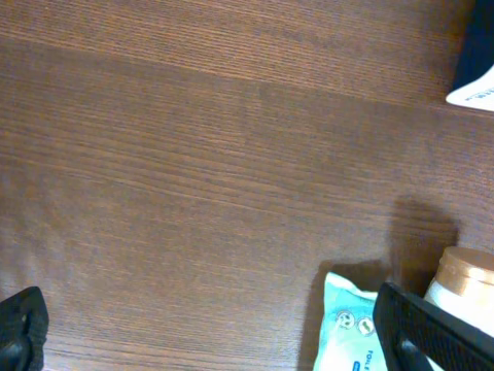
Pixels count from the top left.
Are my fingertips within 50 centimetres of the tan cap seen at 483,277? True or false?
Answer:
True
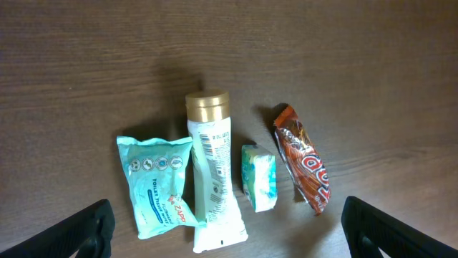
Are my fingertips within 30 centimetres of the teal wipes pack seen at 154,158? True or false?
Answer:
True
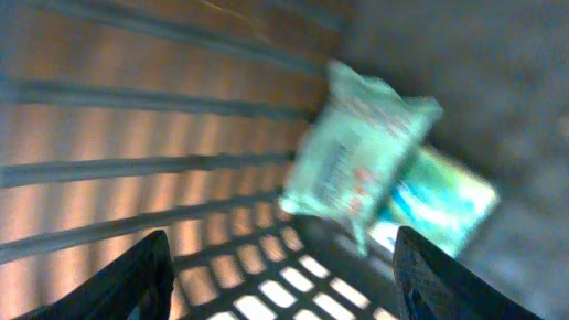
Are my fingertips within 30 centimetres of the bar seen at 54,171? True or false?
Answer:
True
